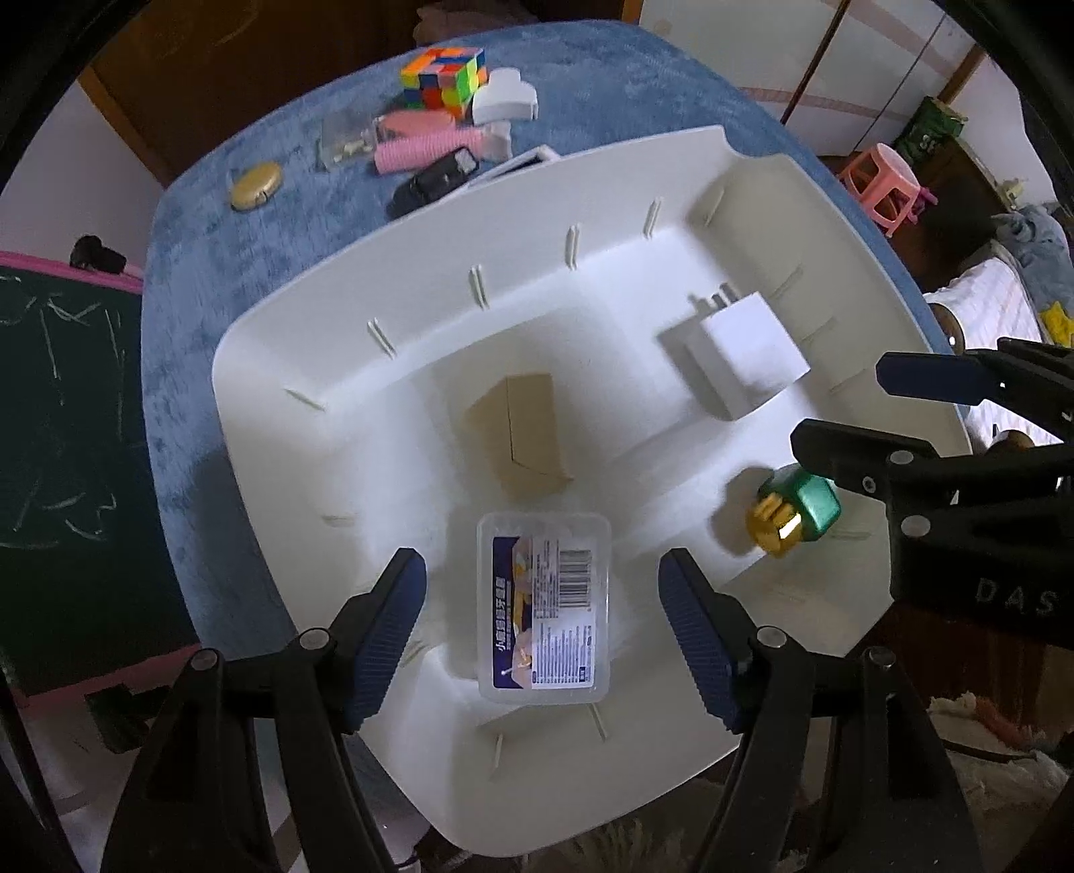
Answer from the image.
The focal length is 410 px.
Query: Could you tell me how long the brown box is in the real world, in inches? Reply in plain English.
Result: Roughly 2.3 in.
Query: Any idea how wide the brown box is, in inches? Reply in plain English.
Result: roughly 1.3 in
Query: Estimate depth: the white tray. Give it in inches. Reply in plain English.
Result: Depth: 6.8 in.
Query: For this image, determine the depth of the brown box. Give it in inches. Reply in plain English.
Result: Roughly 7.4 in from the viewpoint.
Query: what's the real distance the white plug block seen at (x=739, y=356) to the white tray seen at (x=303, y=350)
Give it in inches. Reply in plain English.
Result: 8.6 in or so.
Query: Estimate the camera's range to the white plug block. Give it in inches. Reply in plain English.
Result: Its depth is about 7.5 in.
